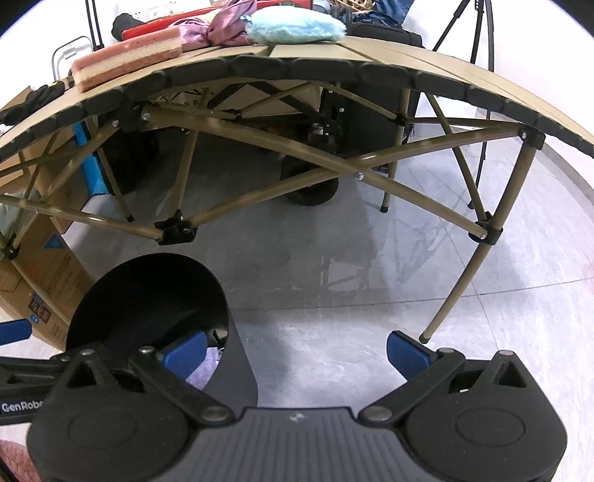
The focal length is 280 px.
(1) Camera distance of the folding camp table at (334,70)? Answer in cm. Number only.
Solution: 10.4
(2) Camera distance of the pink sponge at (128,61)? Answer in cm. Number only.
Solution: 14.9
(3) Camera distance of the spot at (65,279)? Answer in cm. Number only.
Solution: 49.5
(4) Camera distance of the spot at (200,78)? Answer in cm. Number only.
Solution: 10.5
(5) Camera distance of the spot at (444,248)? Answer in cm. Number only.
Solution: 71.1
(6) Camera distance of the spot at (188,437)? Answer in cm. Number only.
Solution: 4.6
